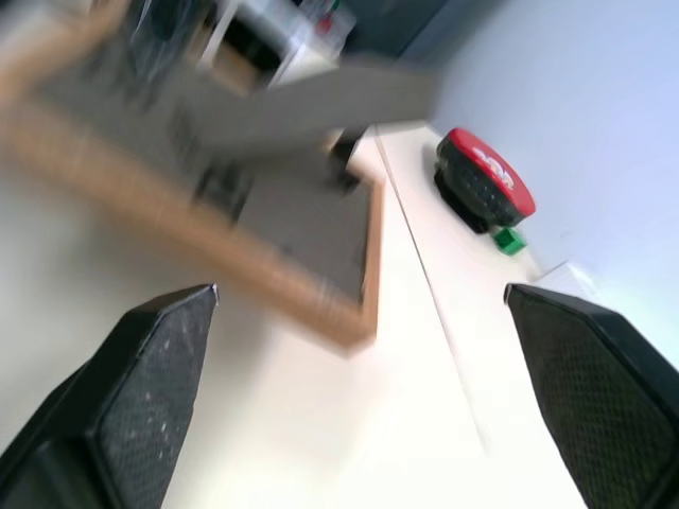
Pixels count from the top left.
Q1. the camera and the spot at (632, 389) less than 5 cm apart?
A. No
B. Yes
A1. A

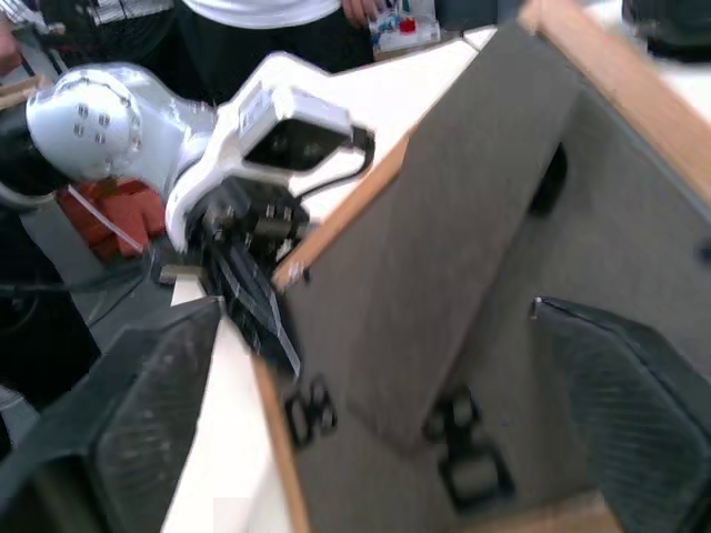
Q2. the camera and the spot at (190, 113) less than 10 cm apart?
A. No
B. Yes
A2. A

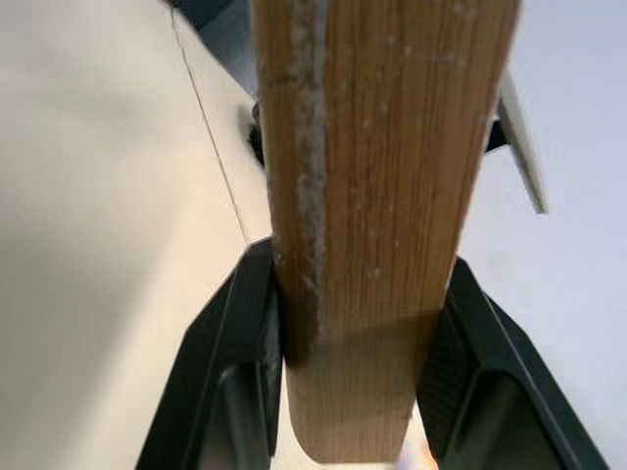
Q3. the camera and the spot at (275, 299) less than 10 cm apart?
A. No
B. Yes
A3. B

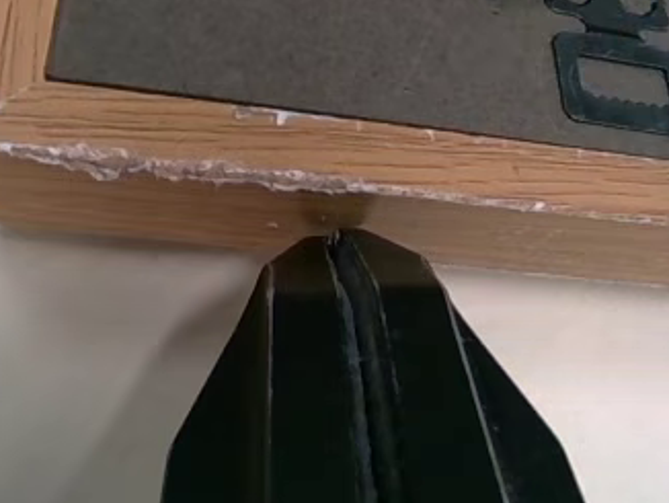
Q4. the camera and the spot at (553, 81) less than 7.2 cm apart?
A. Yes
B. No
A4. B

